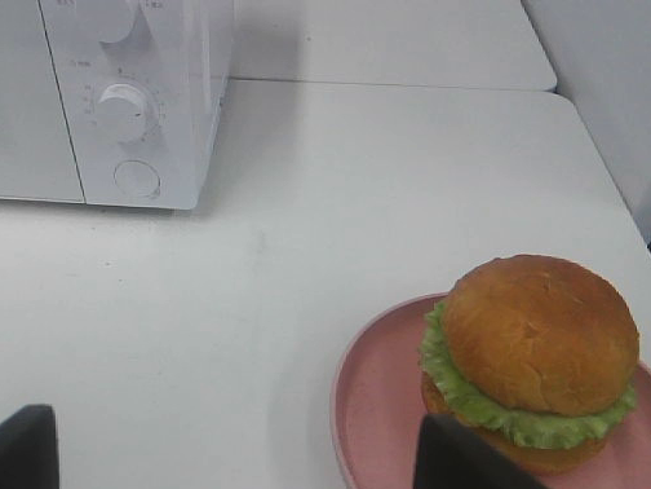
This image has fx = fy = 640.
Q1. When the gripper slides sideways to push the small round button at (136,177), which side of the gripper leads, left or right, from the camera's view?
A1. left

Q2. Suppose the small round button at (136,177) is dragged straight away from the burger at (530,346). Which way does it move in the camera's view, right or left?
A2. left

